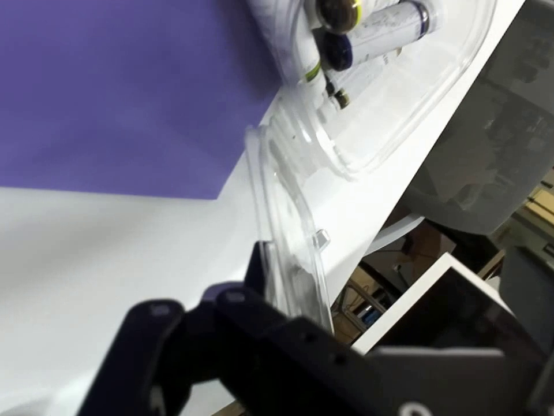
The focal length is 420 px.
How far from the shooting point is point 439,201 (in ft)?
3.228

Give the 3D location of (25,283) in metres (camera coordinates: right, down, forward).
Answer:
(-0.133, 0.040, 0.237)

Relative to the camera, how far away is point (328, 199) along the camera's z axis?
1.409ft

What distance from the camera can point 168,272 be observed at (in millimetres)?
317

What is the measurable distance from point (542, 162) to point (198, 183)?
2.482ft

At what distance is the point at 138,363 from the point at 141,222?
0.185m

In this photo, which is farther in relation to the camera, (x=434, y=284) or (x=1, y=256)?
(x=434, y=284)

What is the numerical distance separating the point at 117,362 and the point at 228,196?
0.727ft

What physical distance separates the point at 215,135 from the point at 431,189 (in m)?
0.829

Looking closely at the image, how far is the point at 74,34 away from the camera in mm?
175

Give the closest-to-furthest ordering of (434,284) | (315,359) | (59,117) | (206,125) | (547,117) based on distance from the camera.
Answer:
(315,359), (59,117), (206,125), (434,284), (547,117)

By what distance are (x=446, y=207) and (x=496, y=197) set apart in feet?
0.401

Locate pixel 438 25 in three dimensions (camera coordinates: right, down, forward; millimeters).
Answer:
(102, -116, 261)

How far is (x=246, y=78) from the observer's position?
249 mm

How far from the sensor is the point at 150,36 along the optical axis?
196mm

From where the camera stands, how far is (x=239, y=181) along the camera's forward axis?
30.8cm

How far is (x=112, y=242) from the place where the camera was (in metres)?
0.261

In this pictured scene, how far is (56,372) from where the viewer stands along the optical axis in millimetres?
302

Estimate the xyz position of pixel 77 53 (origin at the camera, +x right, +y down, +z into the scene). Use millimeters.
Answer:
(-81, -63, 180)

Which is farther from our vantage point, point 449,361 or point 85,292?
point 85,292

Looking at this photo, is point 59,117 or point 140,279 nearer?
point 59,117

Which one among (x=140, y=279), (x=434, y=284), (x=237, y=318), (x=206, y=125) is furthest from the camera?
(x=434, y=284)

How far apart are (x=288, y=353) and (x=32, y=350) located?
0.246m
